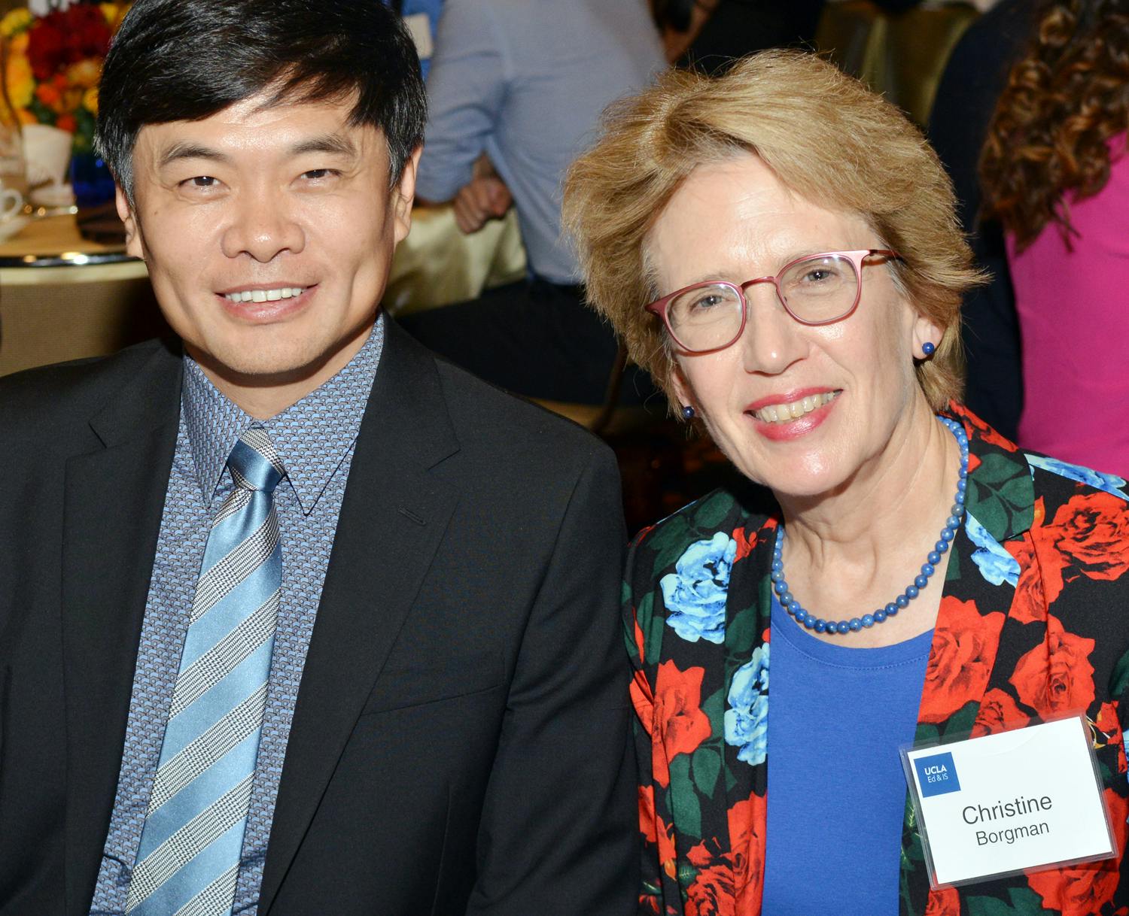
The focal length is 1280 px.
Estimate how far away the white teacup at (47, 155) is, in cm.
343.0
